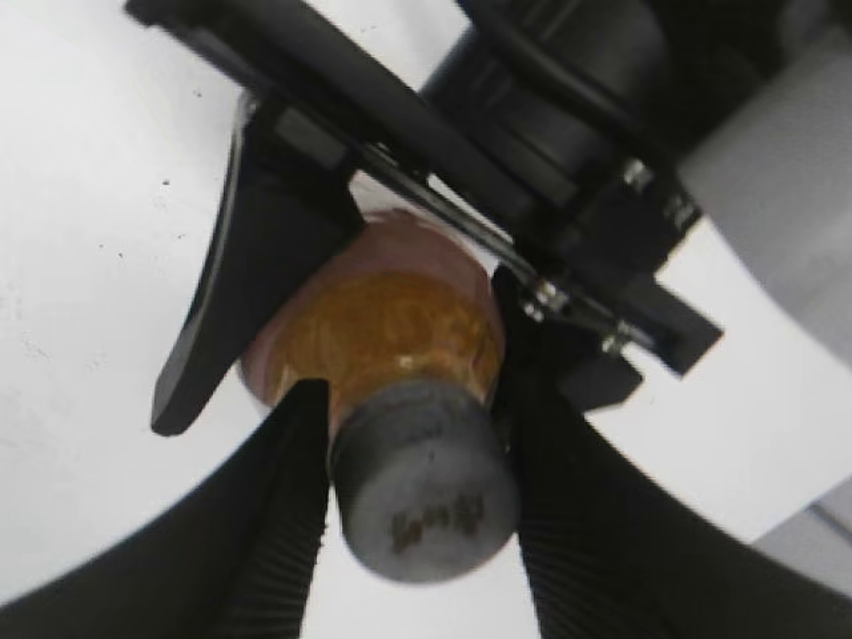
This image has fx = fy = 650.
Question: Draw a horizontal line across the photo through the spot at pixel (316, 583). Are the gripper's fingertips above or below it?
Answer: above

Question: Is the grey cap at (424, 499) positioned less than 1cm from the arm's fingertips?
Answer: no

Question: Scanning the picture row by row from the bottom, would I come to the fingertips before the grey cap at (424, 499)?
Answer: no

